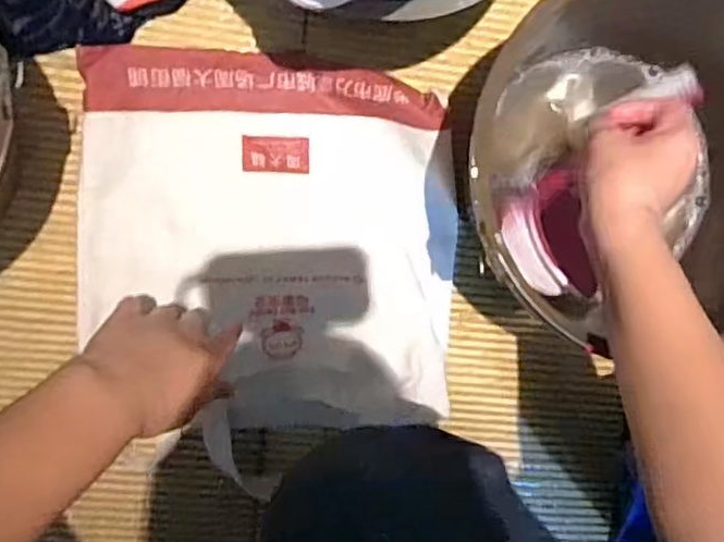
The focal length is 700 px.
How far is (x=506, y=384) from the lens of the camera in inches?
26.26

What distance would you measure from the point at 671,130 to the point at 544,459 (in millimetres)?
346

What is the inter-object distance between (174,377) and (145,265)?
0.655 ft

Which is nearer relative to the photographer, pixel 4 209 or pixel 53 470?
pixel 53 470

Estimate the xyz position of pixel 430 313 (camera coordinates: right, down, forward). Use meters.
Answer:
(0.063, 0.039, 0.642)

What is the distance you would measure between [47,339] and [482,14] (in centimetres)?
49.0

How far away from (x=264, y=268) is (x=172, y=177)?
0.110m

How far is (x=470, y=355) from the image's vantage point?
25.82 inches

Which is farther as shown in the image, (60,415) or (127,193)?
(127,193)

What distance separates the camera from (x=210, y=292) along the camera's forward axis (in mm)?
621

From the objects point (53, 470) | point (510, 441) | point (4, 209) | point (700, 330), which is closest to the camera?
point (53, 470)

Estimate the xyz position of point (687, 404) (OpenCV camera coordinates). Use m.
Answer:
(0.175, 0.072, 0.376)

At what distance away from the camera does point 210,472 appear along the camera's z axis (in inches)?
24.77

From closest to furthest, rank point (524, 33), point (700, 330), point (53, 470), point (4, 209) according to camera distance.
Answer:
1. point (53, 470)
2. point (700, 330)
3. point (524, 33)
4. point (4, 209)

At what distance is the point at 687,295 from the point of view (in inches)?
16.11

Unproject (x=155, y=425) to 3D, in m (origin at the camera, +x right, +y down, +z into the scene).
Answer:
(-0.124, 0.093, 0.420)

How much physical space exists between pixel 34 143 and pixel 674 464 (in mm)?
538

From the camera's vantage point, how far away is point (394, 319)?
631 millimetres

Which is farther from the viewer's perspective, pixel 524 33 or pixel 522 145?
pixel 522 145

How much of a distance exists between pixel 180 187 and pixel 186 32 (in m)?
0.134

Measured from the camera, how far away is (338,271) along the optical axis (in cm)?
62.7

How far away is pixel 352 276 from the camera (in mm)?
628

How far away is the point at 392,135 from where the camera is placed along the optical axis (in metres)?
0.631
